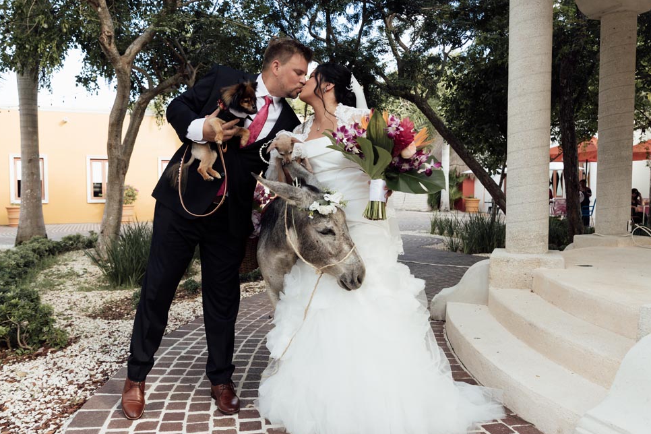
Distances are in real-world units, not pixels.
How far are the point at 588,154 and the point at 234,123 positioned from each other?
48.8 feet

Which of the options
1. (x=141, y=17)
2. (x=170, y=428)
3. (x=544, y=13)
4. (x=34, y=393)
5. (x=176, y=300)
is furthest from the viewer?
(x=141, y=17)

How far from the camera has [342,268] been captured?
2.96 m

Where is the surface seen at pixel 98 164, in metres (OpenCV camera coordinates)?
(-10.41, -2.43, 22.95)

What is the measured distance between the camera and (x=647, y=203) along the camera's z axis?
20.3 meters

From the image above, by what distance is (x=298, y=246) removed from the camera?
3.05 m

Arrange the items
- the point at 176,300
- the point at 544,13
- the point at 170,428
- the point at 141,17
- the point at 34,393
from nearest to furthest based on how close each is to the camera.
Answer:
the point at 170,428 → the point at 34,393 → the point at 544,13 → the point at 176,300 → the point at 141,17

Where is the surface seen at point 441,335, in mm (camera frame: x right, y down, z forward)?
(1130, 1163, 5091)

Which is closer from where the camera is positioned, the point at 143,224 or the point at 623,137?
the point at 623,137

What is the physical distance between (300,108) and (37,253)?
853 inches

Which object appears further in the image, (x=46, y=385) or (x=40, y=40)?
(x=40, y=40)

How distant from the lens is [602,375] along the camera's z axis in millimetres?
3160

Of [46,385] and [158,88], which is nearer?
[46,385]

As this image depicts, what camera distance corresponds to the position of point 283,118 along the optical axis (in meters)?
3.30

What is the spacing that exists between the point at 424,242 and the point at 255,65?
6735 mm

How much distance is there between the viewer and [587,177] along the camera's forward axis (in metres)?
16.9

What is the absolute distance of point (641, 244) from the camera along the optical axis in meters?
6.82

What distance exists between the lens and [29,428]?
3.06 metres

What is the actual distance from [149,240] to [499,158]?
8.02 meters

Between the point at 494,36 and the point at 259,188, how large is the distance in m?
7.27

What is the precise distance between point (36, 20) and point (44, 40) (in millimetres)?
283

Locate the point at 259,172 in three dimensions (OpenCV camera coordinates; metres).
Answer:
(-0.43, -0.29, 3.32)

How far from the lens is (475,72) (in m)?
10.6
